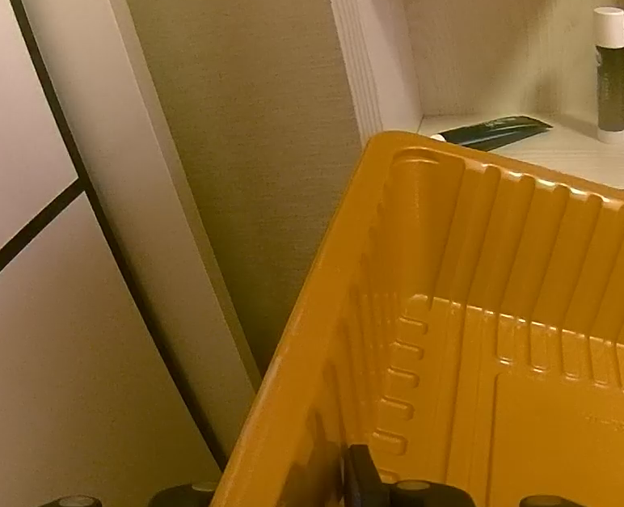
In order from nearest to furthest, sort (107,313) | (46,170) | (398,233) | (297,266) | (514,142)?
(398,233) < (514,142) < (46,170) < (107,313) < (297,266)

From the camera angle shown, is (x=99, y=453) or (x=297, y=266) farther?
(x=297, y=266)

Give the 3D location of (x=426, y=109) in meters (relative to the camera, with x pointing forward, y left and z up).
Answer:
(0.353, -0.067, 0.086)

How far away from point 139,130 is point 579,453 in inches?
11.82

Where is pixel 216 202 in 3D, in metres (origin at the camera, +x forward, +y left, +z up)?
(0.443, 0.070, 0.038)

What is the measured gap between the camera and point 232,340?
45.5 centimetres

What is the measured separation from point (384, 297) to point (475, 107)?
0.175 metres

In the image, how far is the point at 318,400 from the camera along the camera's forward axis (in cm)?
13.1

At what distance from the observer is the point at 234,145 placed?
1.353 feet

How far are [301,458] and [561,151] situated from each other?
9.19 inches

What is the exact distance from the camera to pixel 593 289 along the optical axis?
25.1cm

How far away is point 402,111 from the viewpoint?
1.001 ft

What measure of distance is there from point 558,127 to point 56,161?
0.969ft

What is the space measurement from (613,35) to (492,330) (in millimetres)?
155

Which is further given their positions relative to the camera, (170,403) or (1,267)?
(170,403)

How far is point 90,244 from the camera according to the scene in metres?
0.382

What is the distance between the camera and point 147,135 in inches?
14.36

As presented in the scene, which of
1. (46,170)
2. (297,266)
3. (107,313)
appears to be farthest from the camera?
(297,266)

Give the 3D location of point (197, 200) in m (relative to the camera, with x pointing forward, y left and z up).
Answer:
(0.443, 0.084, 0.040)

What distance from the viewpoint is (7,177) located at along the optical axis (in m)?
0.317

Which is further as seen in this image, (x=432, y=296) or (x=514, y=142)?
(x=514, y=142)

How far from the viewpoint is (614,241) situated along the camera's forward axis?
0.240m

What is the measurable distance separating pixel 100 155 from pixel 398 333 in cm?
23.8
